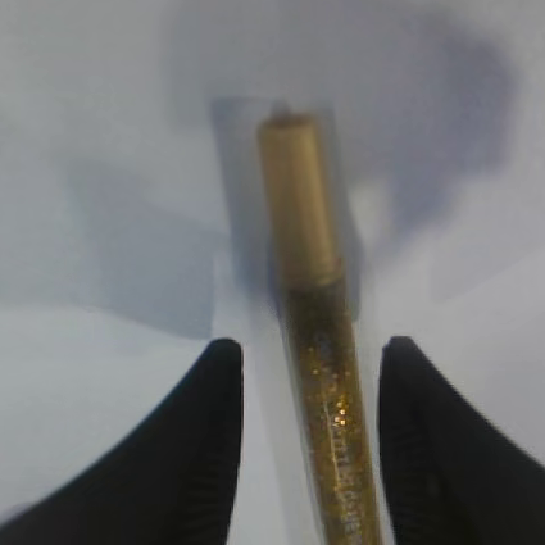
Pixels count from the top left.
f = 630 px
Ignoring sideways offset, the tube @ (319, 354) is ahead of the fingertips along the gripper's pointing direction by 8 millimeters.
